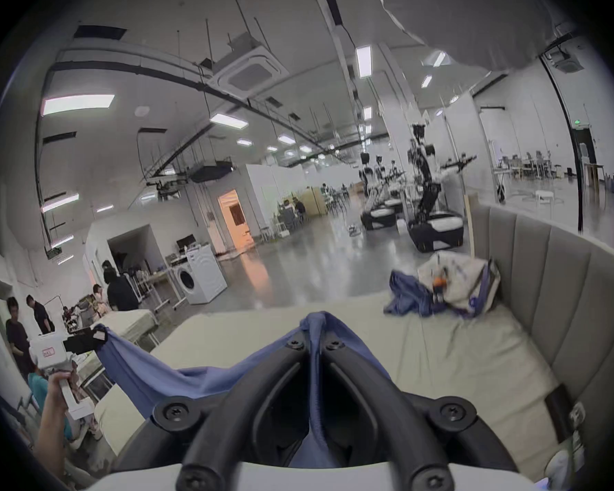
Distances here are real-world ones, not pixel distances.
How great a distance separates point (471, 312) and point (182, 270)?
346.6 centimetres

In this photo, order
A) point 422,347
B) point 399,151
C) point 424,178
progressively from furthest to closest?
point 399,151 → point 424,178 → point 422,347

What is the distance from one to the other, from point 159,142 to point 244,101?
4263mm

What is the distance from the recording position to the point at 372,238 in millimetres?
3400

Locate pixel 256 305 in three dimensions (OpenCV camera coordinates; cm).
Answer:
(-64.3, 75.3, 234.0)

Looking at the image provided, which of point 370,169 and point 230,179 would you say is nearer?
point 370,169

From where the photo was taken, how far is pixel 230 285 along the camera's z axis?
11.322ft

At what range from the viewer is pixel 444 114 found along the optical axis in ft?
6.693

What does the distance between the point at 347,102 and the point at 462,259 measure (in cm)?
806.8

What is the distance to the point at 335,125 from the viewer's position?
7.112 metres

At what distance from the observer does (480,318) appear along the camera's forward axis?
1.571 ft

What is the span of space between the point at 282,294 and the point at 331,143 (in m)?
7.074

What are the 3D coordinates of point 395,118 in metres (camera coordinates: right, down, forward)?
(2.518, -3.732, 4.532)

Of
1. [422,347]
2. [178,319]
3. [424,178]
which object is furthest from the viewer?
[178,319]

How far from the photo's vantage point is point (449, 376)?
1.194 feet

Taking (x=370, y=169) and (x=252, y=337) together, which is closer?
(x=252, y=337)

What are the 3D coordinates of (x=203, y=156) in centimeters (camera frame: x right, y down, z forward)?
(-404.5, -346.1, 646.0)

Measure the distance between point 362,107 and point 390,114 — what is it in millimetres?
1711

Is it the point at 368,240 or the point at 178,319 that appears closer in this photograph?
the point at 178,319

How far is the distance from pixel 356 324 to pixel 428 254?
71.56 inches

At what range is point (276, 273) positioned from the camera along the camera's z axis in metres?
3.298

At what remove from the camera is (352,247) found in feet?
10.902

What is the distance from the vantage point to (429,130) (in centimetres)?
280.9
